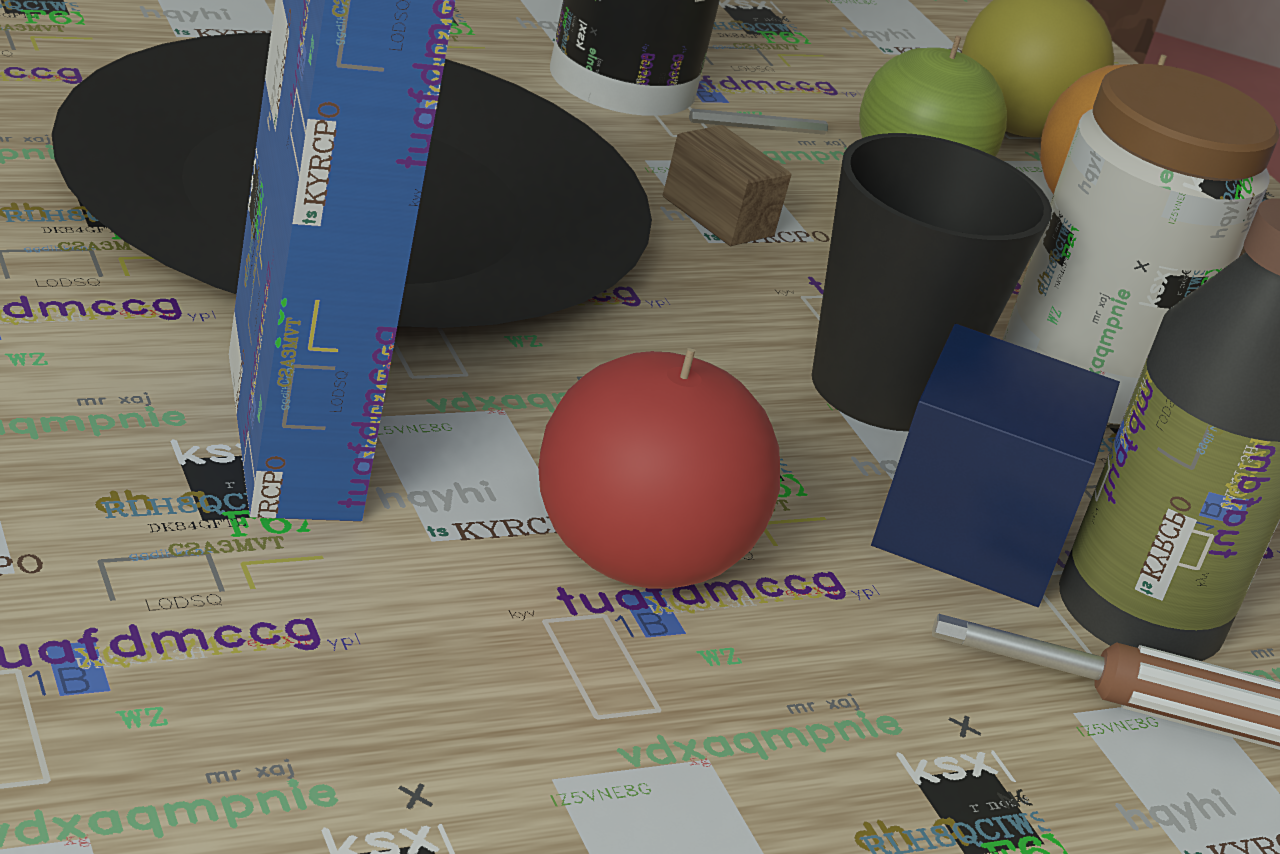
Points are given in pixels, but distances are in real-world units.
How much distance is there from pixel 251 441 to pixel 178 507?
0.031 meters

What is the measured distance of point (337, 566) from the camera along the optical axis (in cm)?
70.2

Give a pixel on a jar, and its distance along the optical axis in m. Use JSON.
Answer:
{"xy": [1141, 217], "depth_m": 0.822}

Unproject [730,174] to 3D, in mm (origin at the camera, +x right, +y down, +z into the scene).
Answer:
(37, -104, 923)

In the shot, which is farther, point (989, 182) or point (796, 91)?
point (796, 91)

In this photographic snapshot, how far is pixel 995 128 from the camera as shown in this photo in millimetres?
992

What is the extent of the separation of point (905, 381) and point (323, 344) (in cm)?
24.1

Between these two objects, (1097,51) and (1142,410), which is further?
(1097,51)

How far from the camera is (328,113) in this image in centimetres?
63.7

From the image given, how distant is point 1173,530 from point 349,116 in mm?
295

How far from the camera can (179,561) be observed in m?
0.688

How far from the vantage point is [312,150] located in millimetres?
643

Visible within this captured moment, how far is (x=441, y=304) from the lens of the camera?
2.697ft

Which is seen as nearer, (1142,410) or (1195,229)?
(1142,410)

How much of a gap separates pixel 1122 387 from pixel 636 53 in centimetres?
28.0

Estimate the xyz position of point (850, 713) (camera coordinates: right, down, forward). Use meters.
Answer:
(0.065, 0.089, 0.696)

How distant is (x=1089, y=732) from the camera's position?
2.340 feet

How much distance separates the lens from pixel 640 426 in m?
0.686

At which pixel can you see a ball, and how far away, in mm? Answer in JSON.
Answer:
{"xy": [1037, 53], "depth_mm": 1044}
